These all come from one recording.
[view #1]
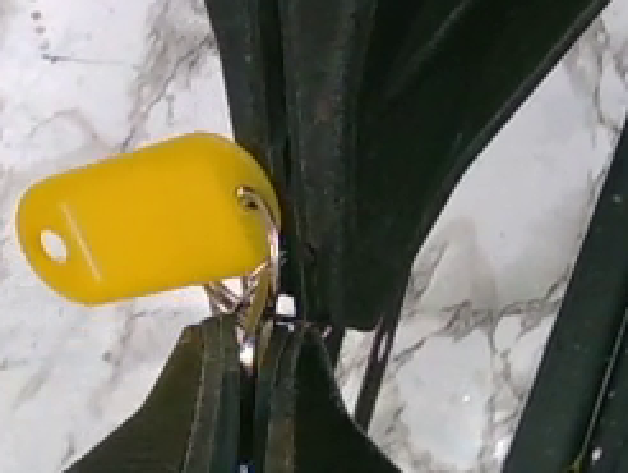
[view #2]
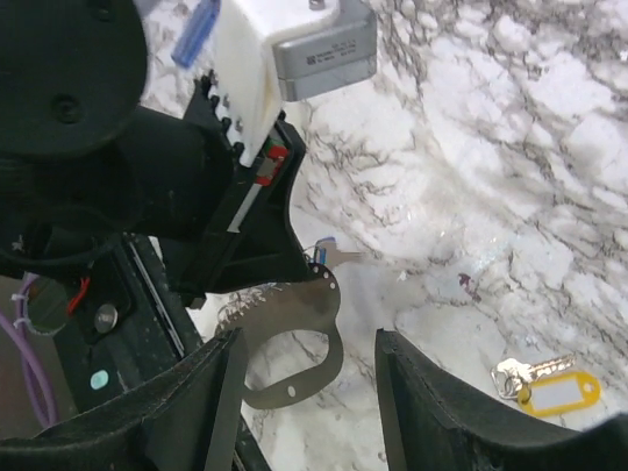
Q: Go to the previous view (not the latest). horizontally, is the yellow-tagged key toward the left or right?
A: Left.
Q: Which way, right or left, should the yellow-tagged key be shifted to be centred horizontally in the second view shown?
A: Left.
